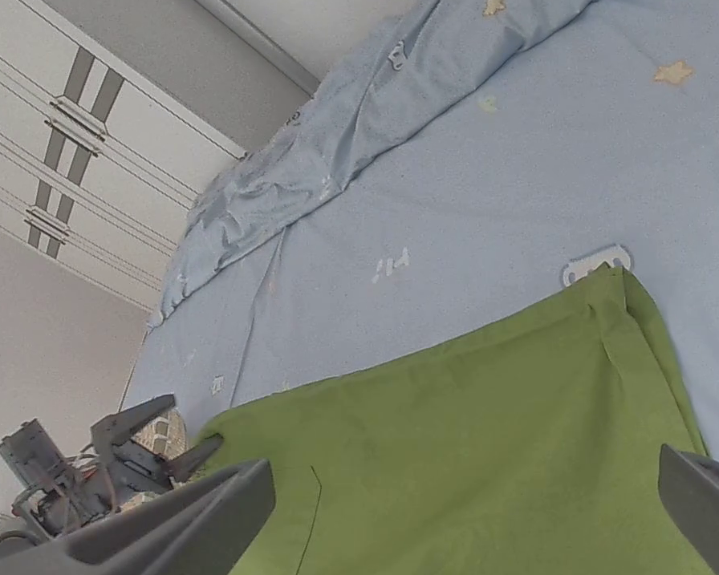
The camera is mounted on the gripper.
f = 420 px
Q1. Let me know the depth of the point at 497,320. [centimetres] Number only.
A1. 30.1

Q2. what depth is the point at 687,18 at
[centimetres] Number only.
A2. 26.1

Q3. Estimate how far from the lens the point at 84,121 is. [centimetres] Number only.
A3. 134.5

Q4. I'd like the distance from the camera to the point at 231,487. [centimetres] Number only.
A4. 8.4

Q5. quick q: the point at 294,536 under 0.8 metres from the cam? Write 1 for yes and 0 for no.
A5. 1

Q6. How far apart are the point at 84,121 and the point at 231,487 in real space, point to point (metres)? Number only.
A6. 1.713

